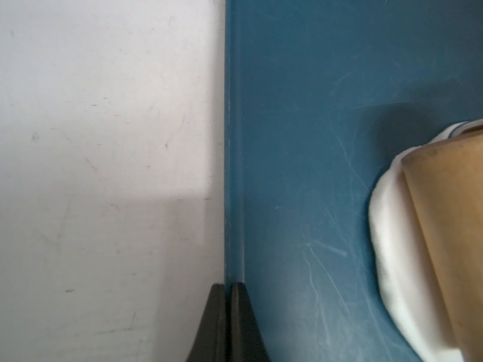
From the fingertips, how would one move along the gripper's axes to arrive at the dough at [391, 250]? Give it in m. A rough figure will do.
right: 0.07 m / up: 0.02 m / forward: 0.01 m
Fingertips: closer than 0.21 m to the roller at [472, 235]? (yes/no)
yes
